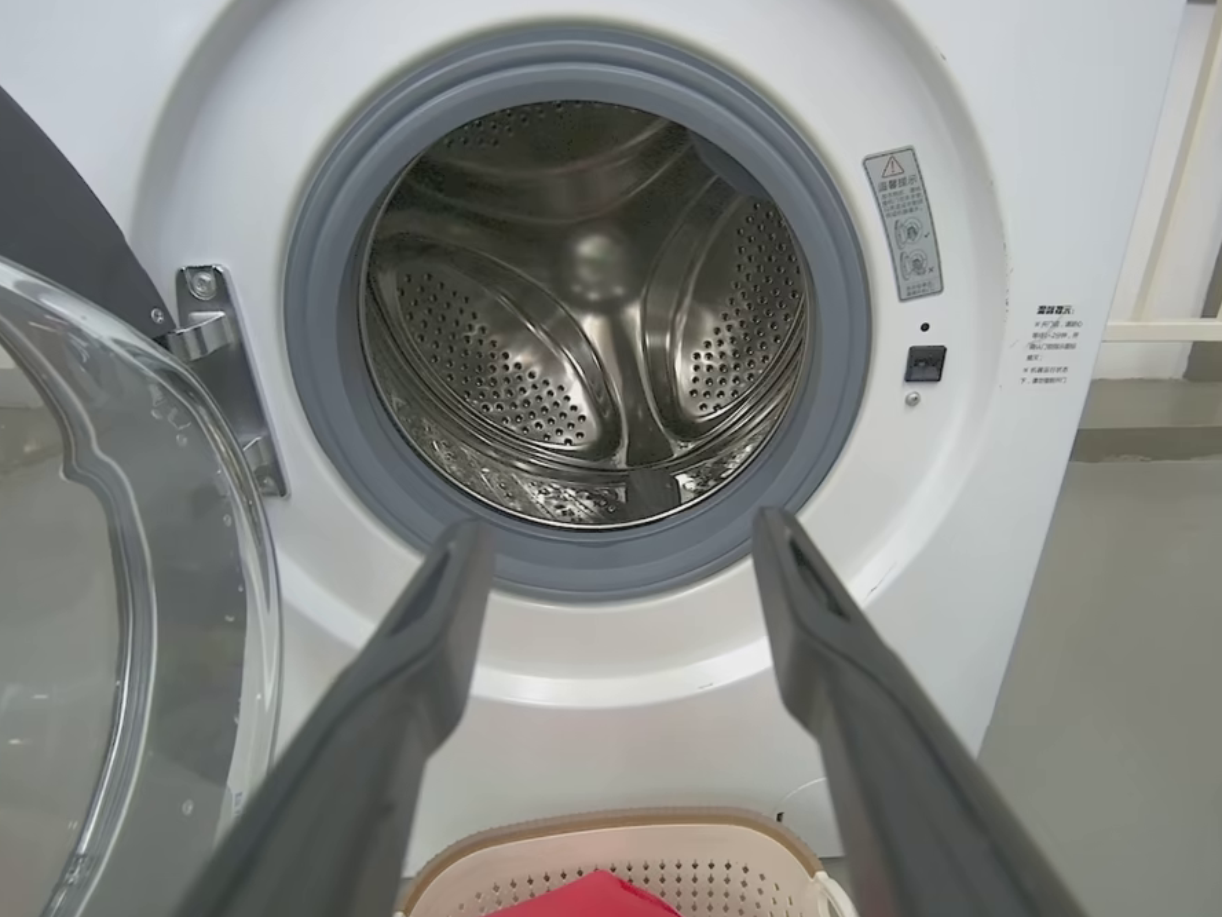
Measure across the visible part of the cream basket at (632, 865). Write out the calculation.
Real size ≈ 25.8 cm
Endpoints: (425, 865), (822, 865)
Size in the image = 822 − 425 = 397 px
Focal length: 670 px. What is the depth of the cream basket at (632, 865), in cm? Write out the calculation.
Depth = focal length × real size / size in the image = 670 × 25.8 / 397 = 43.5 cm
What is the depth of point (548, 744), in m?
0.463
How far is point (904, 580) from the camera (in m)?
0.418
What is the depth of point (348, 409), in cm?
37.6
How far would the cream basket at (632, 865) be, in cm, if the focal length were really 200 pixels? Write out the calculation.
Depth = focal length × real size / size in the image = 200 × 25.8 / 397 = 13.0 cm
